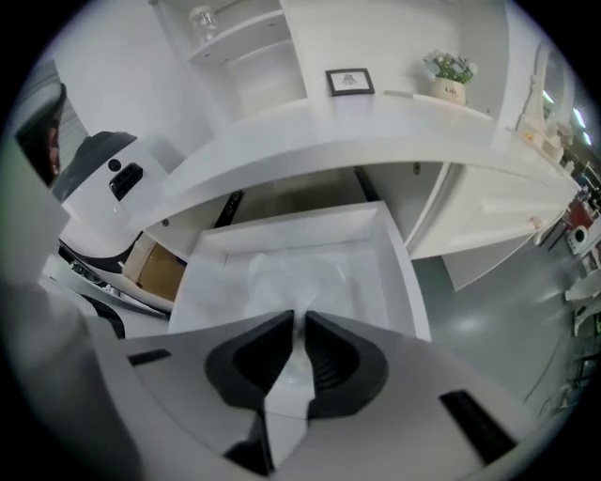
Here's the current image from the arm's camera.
I need the actual distance from the point at <274, 240> to the point at <393, 225>, not the on-screen one. Report lengths in millimetres. A rough figure will do. Number only.
Answer:
187
I need the actual distance from the point at <424, 312> to the point at <177, 278>, not the on-screen one. Report lengths in millimetres. A rough figure will do. Number only.
Answer:
473
I need the actual distance from the point at <170, 226> to the point at <340, 250>, not the on-screen one. Report lengths in millimetres. A rough figure will do. Number only.
Answer:
310
distance camera the point at <170, 226>
Report lengths in millimetres. A rough figure will do. Number only.
Answer:
200
Which is closer to where the photo was taken from, the point at <424, 312> or the point at <274, 240>?
Answer:
point at <424, 312>
